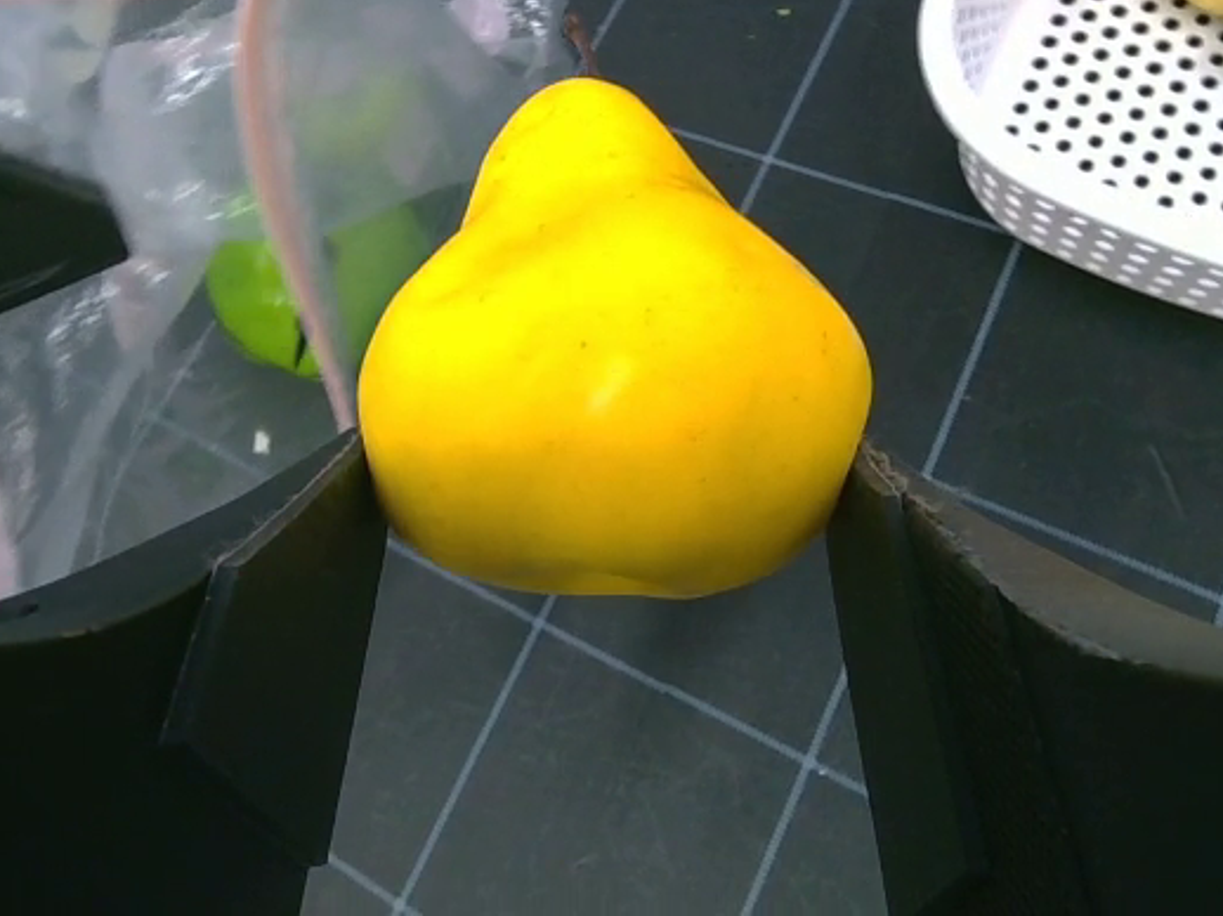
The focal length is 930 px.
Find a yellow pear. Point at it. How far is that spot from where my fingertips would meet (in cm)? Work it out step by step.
Where the fingertips would meet: pixel (607, 460), depth ≈ 14.9 cm
Yellow pear: pixel (612, 390), depth ≈ 11.0 cm
Forward = object depth - fingertip depth = 11.0 - 14.9 = -3.9 cm
Right of the fingertips ≈ 0.1 cm
Down from the fingertips ≈ -1.3 cm
Straight-line distance = √(forward² + right² + down²) = √((-3.9)² + 0.1² + (-1.3)²) = 4.1 cm
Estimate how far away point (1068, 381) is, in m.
0.34
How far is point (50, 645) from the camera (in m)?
0.06
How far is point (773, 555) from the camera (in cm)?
12.2
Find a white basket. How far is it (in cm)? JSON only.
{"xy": [1217, 194], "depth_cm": 35.1}
